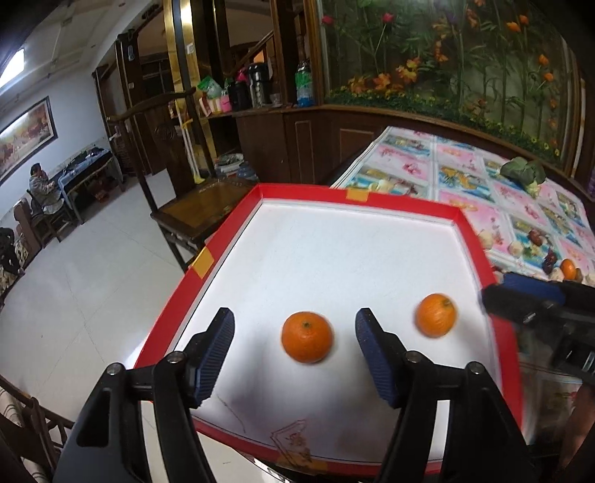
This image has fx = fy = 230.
When you look at this picture and think about how far things are from the camera, which would you say is nearer, the spot at pixel 202,113 or the spot at pixel 155,108? Reply in plain English. Answer: Closer: the spot at pixel 155,108
From the camera, how far is the spot at pixel 379,111? Roughly is fine. Reply in plain English. Answer: Maybe 1099 mm.
What distance is there between the spot at pixel 401,211 and the spot at pixel 379,111? Roughly is fine. Reply in plain English. Answer: Around 1203 mm, point to point.
Please compute the straight-line distance between the spot at pixel 202,113 and the spot at pixel 375,311. Roughly is fine. Reply in plain English. Answer: Looks like 2057 mm.
How far does the camera sit from the spot at pixel 375,311? Roughly is fine. Reply in plain English. Answer: Roughly 166 mm from the viewpoint.
Can you estimate how far the spot at pixel 372,104 is from the spot at pixel 367,233? Roughly is fine. Reply in plain English. Answer: 1323 mm
